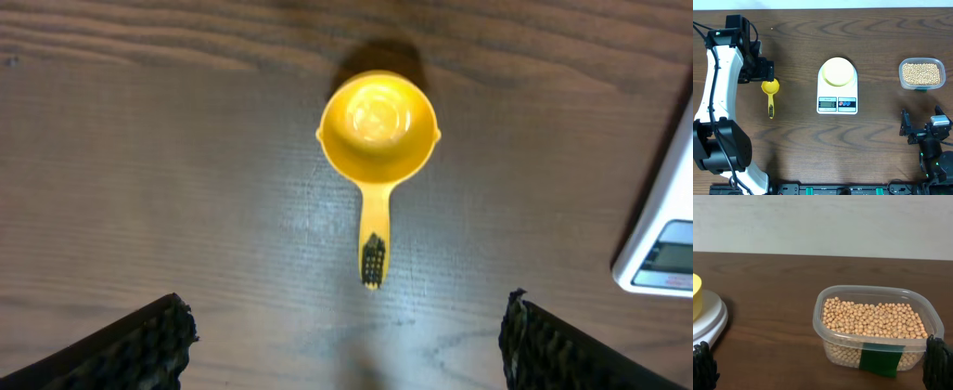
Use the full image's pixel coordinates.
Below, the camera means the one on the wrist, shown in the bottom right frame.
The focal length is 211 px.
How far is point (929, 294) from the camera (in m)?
0.444
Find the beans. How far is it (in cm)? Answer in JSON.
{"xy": [874, 318], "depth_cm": 29.1}
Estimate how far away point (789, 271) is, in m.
0.538
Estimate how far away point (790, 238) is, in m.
0.604
